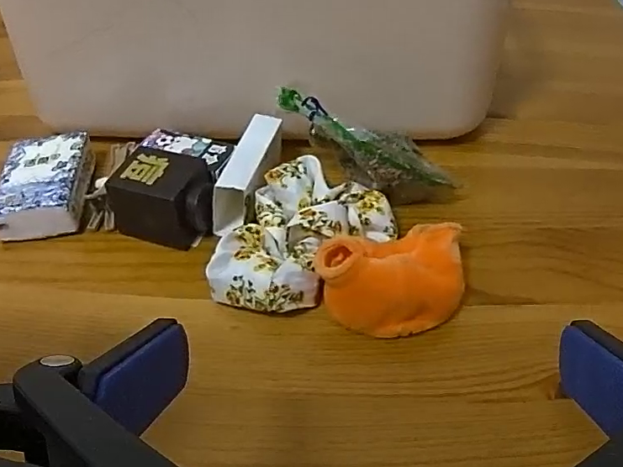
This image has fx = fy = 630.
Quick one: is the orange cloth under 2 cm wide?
No
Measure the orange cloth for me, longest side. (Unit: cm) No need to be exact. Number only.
6
